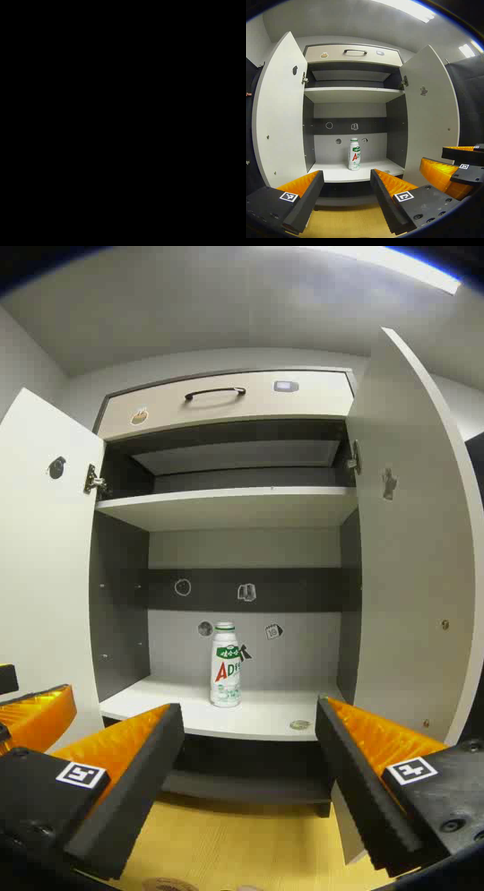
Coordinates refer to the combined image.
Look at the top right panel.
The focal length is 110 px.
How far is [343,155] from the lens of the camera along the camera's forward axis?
661mm

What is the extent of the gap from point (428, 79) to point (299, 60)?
1.632 ft

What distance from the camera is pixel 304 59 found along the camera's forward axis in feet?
1.13

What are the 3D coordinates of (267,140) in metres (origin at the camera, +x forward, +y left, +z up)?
(0.151, 0.201, -0.051)

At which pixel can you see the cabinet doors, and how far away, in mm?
(280, 112), 214 mm

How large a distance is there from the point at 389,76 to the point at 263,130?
0.71 meters

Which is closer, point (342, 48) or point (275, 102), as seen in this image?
point (275, 102)

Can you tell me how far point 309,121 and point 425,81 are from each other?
0.60 m

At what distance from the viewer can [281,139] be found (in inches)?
8.23

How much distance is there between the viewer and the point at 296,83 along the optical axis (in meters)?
0.31

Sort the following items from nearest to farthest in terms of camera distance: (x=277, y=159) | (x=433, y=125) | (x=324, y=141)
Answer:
(x=277, y=159) < (x=433, y=125) < (x=324, y=141)

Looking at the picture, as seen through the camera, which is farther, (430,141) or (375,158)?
(375,158)

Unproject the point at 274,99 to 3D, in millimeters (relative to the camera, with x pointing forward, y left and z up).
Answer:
(180, 210, 54)

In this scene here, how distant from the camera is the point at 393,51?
0.51 meters

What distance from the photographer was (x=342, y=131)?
671 millimetres

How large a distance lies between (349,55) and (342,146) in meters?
0.61

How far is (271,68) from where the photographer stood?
0.14m

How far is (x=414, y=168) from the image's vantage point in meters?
0.40
